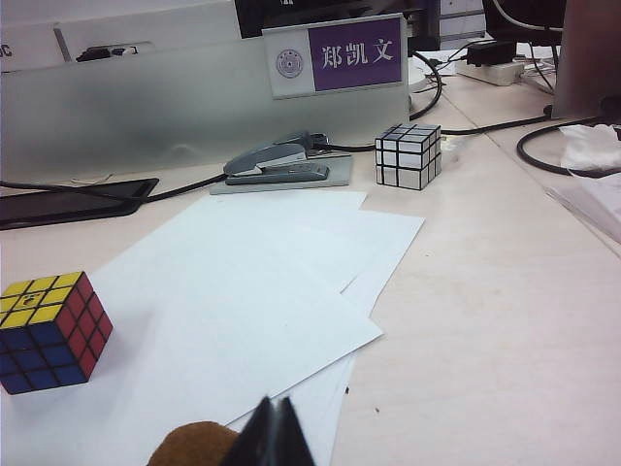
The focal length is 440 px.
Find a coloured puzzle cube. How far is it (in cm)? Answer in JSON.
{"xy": [49, 329], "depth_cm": 28.7}
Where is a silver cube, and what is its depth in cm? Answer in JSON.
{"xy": [408, 153], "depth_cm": 48.8}
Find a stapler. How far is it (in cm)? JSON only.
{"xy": [287, 162], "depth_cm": 55.5}
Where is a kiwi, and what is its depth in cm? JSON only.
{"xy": [192, 447], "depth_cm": 20.5}
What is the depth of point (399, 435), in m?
0.25
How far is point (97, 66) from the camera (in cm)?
60.3
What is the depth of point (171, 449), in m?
0.20
